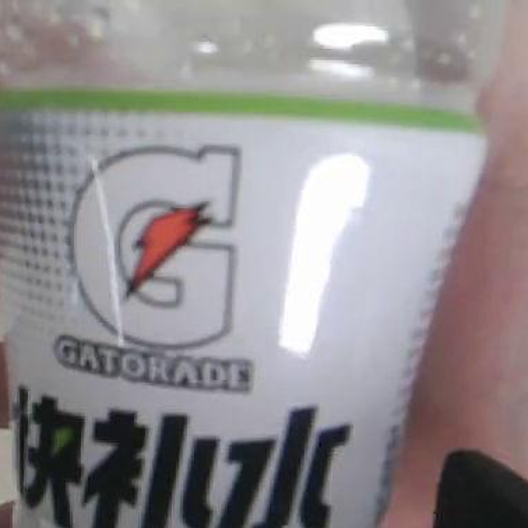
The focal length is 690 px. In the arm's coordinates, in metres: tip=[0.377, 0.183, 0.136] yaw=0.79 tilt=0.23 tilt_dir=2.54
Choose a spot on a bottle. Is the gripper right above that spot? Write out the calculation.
Bottle: pixel (226, 185)
Going straight down, the gripper lands at: (170, 492)
Error right in the picture: about 0.005 m
Error up in the picture: about 0.052 m
Picture right, in the arm's axes = (cos(yaw), sin(yaw)) = (cos(0.79), sin(0.79)) = (0.704, 0.710)
Picture up, in the arm's axes = (-sin(yaw), cos(yaw)) = (-0.710, 0.704)
Move = error right * picture right + error up * picture up = 0.005 * (0.704, 0.710) + 0.052 * (-0.710, 0.704) = (-0.033, 0.040) m
New position = tip + move = (0.377, 0.183) + (-0.033, 0.040) = (0.344, 0.223) m
Distance to move = sqrt((-0.033)^2 + 0.040^2) = 0.052 m
Lined up (within 0.02 m)? 0.052 >= 0.02, so no
